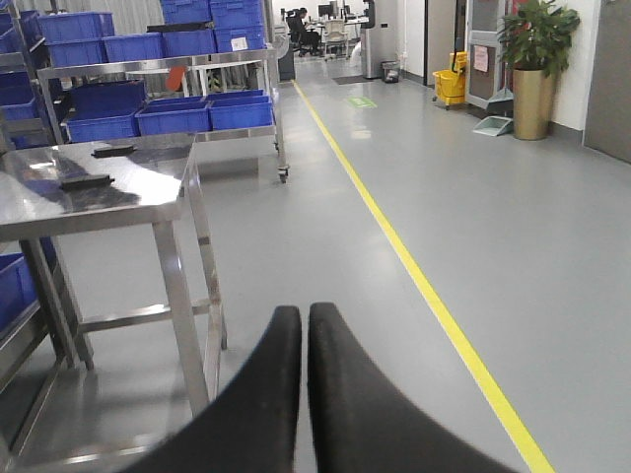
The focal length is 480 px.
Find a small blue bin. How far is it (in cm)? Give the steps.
Location: (246, 112)
Edges: (211, 116), (271, 110)
Size in pixels = √((271 - 211)² + (116 - 110)²) = 60 px
Real size ≈ 39.7 cm
Distance from the camera = focal length × real size / size in pixels = 480 × 39.7 / 60 = 317.6 cm
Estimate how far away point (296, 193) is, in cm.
306.3
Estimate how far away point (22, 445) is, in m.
1.253
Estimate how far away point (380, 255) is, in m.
2.229
